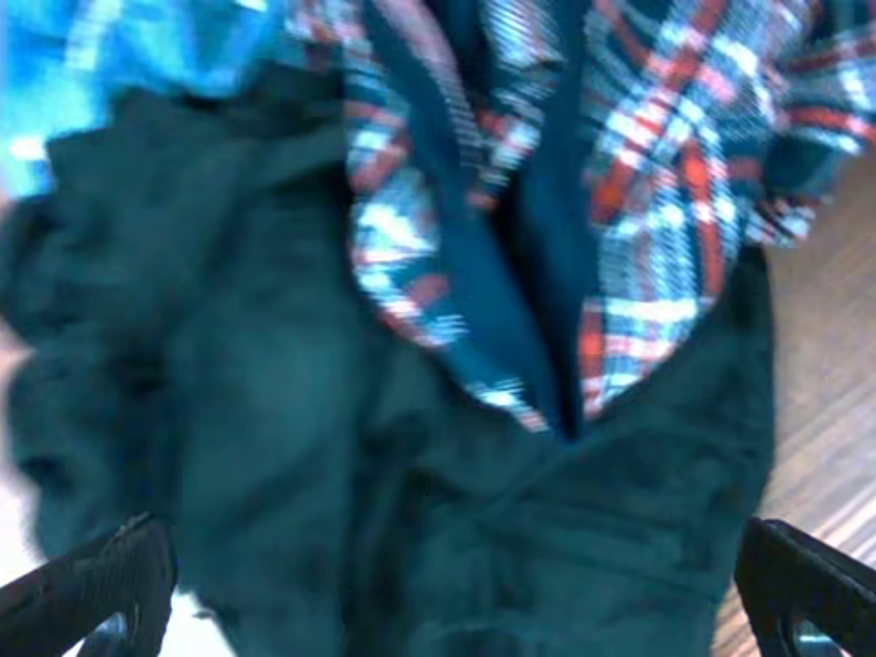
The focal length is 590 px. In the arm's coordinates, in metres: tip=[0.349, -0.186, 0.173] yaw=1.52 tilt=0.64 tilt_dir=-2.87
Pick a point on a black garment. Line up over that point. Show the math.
Black garment: pixel (398, 530)
Going straight down, the gripper lands at: (555, 477)
Offset right in the picture ≈ -0.046 m
Offset up in the picture ≈ -0.014 m
Picture right, in the arm's axes = (cos(yaw), sin(yaw)) = (cos(1.52), sin(1.52)) = (0.051, 0.999)
Picture up, in the arm's axes = (-sin(yaw), cos(yaw)) = (-0.999, 0.051)
Move = offset right · picture right + offset up · picture up = -0.046 · (0.051, 0.999) + (-0.014) · (-0.999, 0.051) = (0.012, -0.047) m
New position = tip + move = (0.349, -0.186) + (0.012, -0.047) = (0.361, -0.233) m
Distance to move = √(0.012² + (-0.047)²) = 0.049 m
Lined up before the move (within 0.02 m)? 0.049 ≥ 0.02, so no
